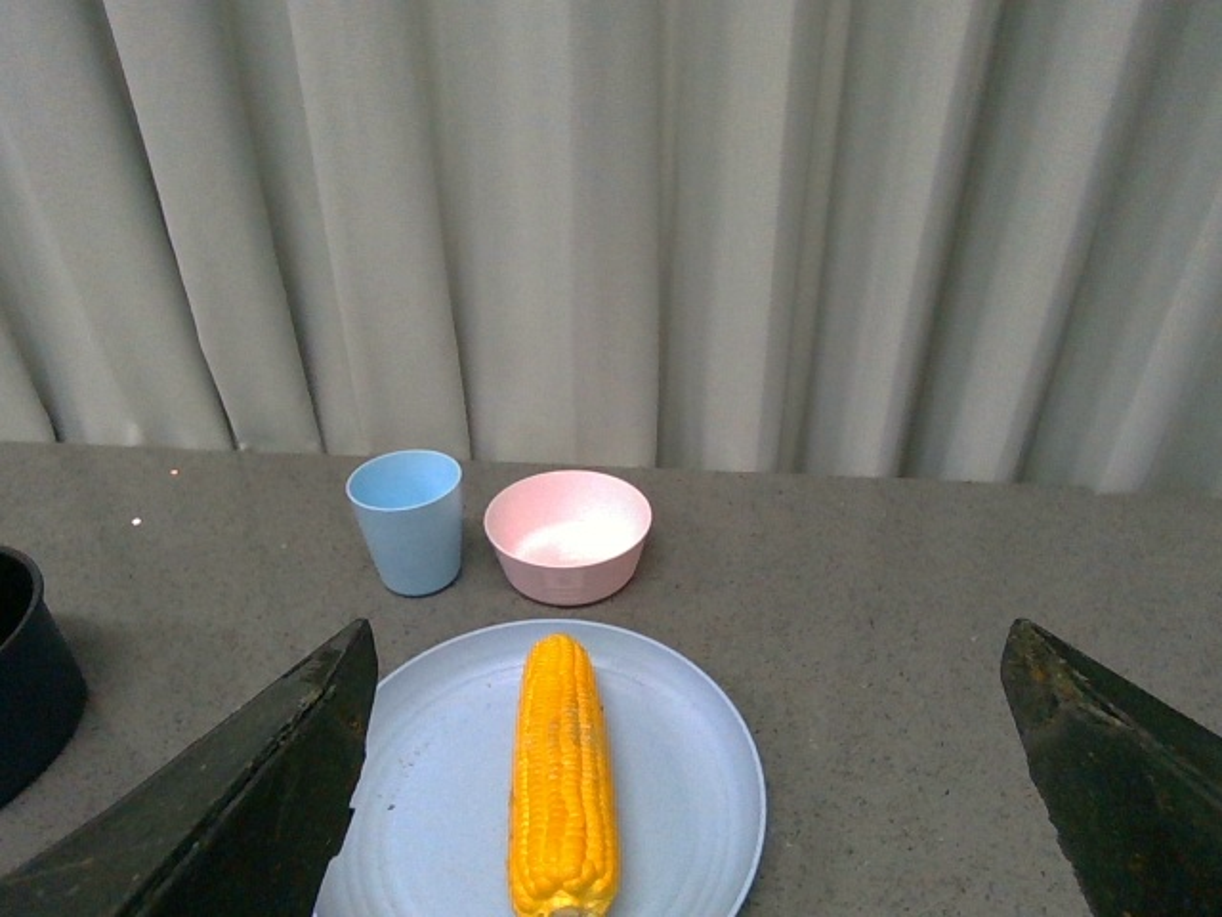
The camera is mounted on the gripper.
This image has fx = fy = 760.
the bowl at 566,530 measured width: 11.4 centimeters
